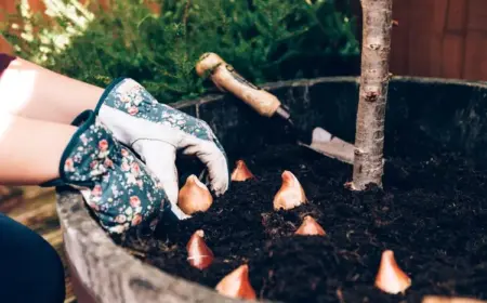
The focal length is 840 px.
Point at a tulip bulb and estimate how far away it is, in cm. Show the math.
Pixel: (391, 275)
Opposite edges: (383, 252), (397, 292)
Size in the image = sqrt((397 - 383)**2 + (292 - 252)**2) = 42 px
True size ~ 4.2 cm
Depth = focal length * true size / size in the image = 840 * 4.2 / 42 = 84.0 cm
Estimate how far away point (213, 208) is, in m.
1.018
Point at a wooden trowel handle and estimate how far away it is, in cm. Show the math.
Pixel: (236, 84)
Opposite edges: (199, 58), (275, 110)
Size in the image = sqrt((275 - 199)**2 + (110 - 58)**2) = 92 px
True size ~ 12.4 cm
Depth = focal length * true size / size in the image = 840 * 12.4 / 92 = 113.2 cm
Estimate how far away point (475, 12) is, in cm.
119.2
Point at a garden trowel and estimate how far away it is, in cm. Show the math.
Pixel: (271, 107)
Opposite edges: (199, 60), (352, 161)
Size in the image = sqrt((352 - 199)**2 + (161 - 60)**2) = 183 px
True size ~ 25.0 cm
Depth = focal length * true size / size in the image = 840 * 25.0 / 183 = 114.8 cm
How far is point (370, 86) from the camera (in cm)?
96.9
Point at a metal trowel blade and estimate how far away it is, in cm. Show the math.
Pixel: (331, 146)
Opposite edges: (300, 142), (353, 156)
Size in the image = sqrt((353 - 300)**2 + (156 - 142)**2) = 55 px
True size ~ 7.5 cm
Depth = focal length * true size / size in the image = 840 * 7.5 / 55 = 114.5 cm
